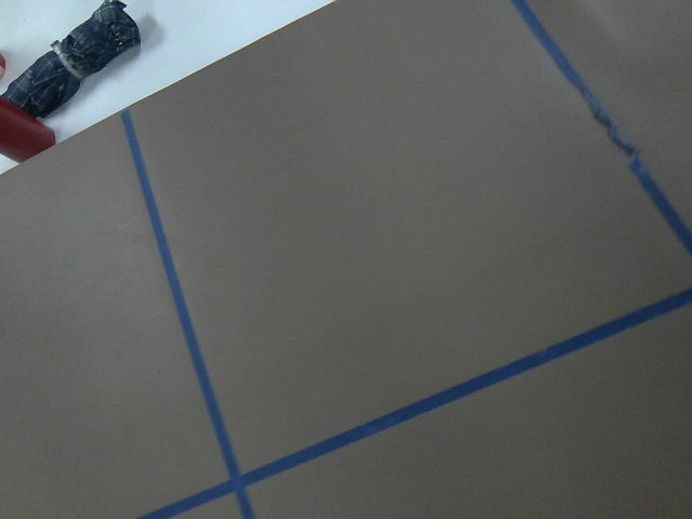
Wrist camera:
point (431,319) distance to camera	0.40 metres
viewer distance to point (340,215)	0.44 metres
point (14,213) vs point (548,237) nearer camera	Point (548,237)
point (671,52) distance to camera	0.41 metres
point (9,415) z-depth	0.47 metres
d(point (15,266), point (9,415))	0.15 metres
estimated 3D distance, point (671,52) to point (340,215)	0.31 metres
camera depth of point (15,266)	0.52 metres
